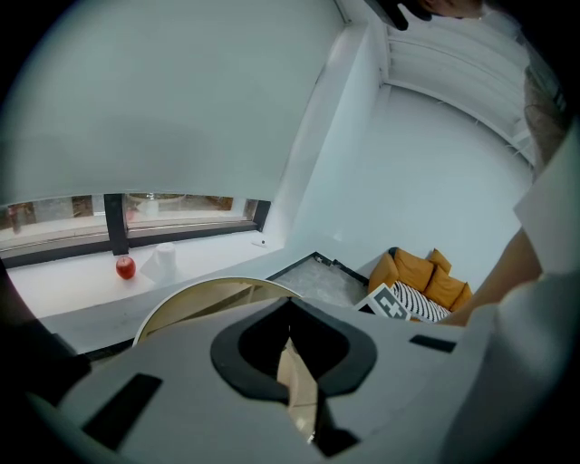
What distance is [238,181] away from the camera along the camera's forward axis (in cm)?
66.3

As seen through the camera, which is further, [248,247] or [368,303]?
[248,247]

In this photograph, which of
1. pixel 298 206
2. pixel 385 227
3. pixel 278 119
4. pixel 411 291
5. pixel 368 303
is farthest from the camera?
pixel 385 227

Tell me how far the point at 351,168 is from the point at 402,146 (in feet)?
2.39

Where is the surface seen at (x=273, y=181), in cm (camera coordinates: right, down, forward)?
(-11.0, -32.8, 86.2)

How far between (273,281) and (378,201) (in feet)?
4.79

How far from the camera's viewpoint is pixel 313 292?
3.990 feet

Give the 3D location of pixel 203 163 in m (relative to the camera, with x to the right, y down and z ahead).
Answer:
(-0.358, -0.283, 0.478)

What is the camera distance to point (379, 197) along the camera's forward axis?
1425mm

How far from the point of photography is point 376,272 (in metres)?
1.35

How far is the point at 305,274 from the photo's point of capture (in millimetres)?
1446

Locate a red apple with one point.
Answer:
(125, 266)

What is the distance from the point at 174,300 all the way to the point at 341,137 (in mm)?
1315

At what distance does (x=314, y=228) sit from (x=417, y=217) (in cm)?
122.8

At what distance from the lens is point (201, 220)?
808mm

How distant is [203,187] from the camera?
0.53 meters

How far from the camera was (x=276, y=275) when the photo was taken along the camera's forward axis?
1196 mm

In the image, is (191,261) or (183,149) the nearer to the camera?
(183,149)
